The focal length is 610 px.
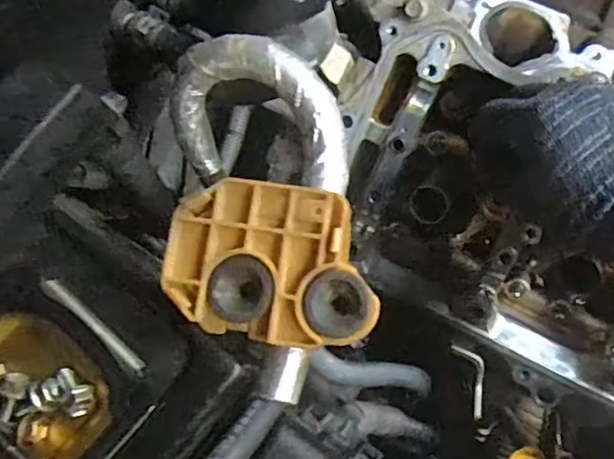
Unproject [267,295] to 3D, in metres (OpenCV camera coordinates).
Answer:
(-0.015, 0.026, 0.240)

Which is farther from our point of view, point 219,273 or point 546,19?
point 546,19

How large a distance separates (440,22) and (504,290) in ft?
0.712

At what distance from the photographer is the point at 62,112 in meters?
0.250

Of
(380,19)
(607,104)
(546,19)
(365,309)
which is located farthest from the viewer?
(546,19)

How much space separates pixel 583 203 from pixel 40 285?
0.267 m

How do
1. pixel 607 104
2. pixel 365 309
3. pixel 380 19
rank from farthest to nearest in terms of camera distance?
1. pixel 380 19
2. pixel 607 104
3. pixel 365 309

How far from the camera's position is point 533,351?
45.6 cm

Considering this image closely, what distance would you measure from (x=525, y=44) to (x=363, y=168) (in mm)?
176

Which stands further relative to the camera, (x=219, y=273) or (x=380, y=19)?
(x=380, y=19)

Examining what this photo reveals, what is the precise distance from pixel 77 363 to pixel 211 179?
113 mm

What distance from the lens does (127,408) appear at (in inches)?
9.57

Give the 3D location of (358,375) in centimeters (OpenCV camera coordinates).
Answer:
(3.0, 8.2, 34.6)

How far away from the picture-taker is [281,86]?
0.899 ft

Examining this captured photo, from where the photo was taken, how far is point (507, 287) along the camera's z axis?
484 mm

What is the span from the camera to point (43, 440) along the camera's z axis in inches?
9.33

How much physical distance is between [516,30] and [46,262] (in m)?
0.400

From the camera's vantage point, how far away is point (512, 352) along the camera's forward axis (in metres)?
0.453

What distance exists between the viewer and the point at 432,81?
1.408ft

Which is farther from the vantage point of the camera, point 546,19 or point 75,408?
point 546,19

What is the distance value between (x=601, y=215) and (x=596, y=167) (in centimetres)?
2.6

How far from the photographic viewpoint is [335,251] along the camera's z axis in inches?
9.34

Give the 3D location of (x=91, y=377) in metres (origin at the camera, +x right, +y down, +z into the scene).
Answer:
(-0.083, 0.057, 0.245)
